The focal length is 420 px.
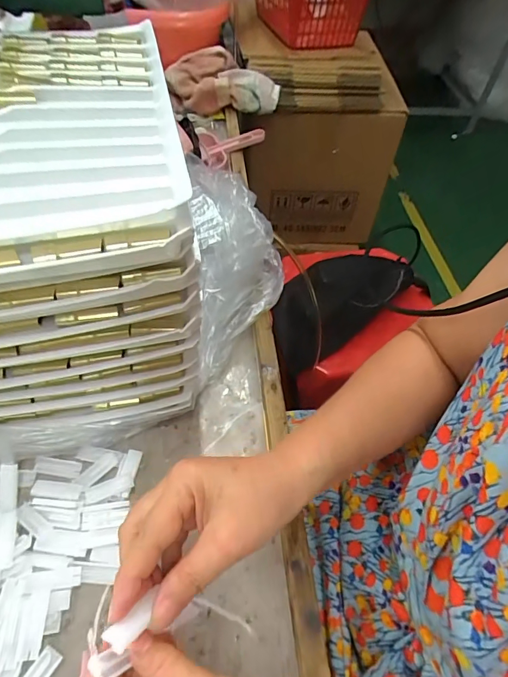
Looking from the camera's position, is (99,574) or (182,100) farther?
(182,100)

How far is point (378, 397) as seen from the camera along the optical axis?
34.2 centimetres

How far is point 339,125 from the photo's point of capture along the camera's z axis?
81.2 cm

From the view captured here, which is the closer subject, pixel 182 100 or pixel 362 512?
pixel 362 512

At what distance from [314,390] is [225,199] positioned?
33.6 cm

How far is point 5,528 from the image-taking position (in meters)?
0.334

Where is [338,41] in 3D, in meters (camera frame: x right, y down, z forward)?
(0.158, -0.561, 0.798)

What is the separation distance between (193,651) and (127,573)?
0.131 metres

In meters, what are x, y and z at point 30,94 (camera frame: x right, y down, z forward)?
(-0.172, -0.188, 0.327)

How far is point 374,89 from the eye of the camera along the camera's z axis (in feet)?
2.584

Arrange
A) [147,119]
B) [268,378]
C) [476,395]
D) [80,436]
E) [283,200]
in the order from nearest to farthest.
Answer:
[476,395] < [147,119] < [80,436] < [268,378] < [283,200]

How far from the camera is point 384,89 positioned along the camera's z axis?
0.793 metres

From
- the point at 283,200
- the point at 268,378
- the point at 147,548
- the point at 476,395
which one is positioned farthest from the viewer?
the point at 283,200

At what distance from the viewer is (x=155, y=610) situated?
0.751 ft

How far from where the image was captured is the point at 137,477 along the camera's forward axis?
38.4cm

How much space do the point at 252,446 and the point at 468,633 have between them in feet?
0.716

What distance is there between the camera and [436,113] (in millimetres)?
1874

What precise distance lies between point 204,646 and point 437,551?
0.182m

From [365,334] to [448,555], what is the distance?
0.459 metres

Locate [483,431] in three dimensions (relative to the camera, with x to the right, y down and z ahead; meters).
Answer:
(0.139, 0.056, 0.256)

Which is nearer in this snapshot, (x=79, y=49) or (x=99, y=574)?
(x=99, y=574)

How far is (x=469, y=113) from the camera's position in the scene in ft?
6.401

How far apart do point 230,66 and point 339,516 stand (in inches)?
29.35
